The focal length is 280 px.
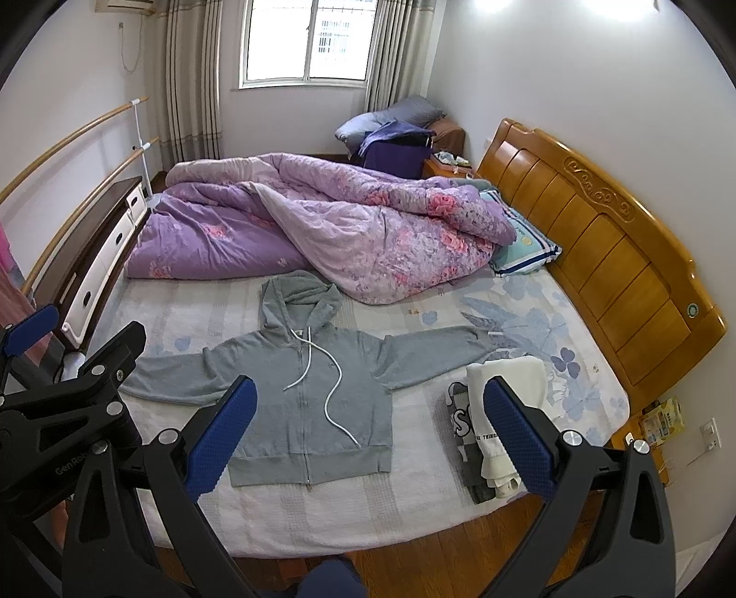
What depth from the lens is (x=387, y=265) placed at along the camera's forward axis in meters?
0.993

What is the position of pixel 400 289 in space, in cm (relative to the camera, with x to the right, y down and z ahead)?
(11.4, -3.7, 98.4)

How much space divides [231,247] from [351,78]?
281.4 centimetres

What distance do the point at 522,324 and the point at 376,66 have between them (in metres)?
2.910

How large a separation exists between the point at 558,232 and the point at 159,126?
12.292 feet

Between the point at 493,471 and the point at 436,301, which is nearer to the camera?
the point at 493,471

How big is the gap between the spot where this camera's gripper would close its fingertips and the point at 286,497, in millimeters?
629

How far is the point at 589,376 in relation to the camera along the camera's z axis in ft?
2.815

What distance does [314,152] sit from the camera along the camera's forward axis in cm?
298.4

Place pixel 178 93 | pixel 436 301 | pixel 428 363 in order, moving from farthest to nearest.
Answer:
pixel 178 93, pixel 436 301, pixel 428 363

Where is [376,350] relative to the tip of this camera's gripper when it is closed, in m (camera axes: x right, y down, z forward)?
(0.024, 0.120, 0.738)

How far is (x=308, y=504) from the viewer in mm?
536

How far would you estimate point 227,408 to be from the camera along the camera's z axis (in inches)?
3.56

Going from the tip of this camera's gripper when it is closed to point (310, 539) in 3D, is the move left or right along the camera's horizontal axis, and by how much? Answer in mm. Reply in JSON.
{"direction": "left", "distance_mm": 134}

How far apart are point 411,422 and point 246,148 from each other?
10.659ft

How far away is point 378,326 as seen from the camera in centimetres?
93.2

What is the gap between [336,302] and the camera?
963 mm

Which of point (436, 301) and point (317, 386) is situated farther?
point (436, 301)

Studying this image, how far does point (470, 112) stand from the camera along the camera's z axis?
196.8cm

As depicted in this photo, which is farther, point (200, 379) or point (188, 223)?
point (188, 223)

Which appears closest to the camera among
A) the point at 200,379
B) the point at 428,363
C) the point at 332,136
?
the point at 200,379

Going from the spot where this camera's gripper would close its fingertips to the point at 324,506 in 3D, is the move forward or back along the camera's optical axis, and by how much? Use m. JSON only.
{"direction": "forward", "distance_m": 0.410}

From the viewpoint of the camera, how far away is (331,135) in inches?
113.40

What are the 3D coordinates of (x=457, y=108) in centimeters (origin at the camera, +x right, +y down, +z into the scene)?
(84.3, -178.8, 212.7)

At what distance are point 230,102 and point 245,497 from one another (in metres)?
3.361

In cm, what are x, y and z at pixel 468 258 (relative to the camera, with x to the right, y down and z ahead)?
(38.8, -15.9, 104.9)

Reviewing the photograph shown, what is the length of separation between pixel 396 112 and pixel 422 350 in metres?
2.446
